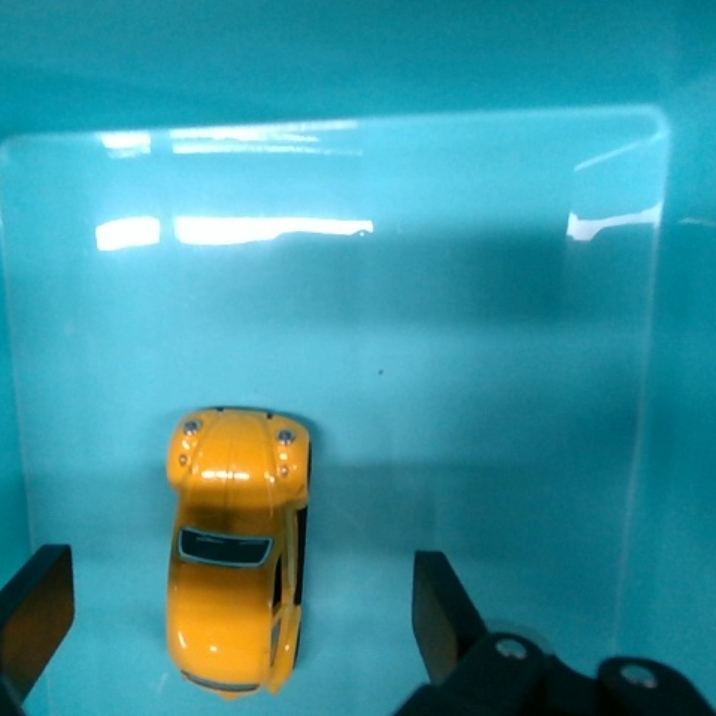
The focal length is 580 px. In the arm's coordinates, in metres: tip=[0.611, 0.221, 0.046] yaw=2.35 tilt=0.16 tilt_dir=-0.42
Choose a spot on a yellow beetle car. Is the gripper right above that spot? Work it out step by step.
Yellow beetle car: pixel (231, 560)
Where the gripper would land: (255, 555)
Offset right in the image ≈ -0.007 m
Offset up in the image ≈ -0.001 m
Image right, in the arm's axes = (cos(yaw), sin(yaw)) = (cos(2.35), sin(2.35)) = (-0.703, 0.711)
Image up, in the arm's axes = (-sin(yaw), cos(yaw)) = (-0.711, -0.703)
Move = offset right × image right + offset up × image up = -0.007 × (-0.703, 0.711) + (-0.001) × (-0.711, -0.703) = (0.006, -0.004) m
New position = tip + move = (0.611, 0.221) + (0.006, -0.004) = (0.617, 0.217) m
Length of the move = √(0.006² + (-0.004)²) = 0.007 m
Lined up (within 0.02 m)? 0.007 < 0.02, so yes
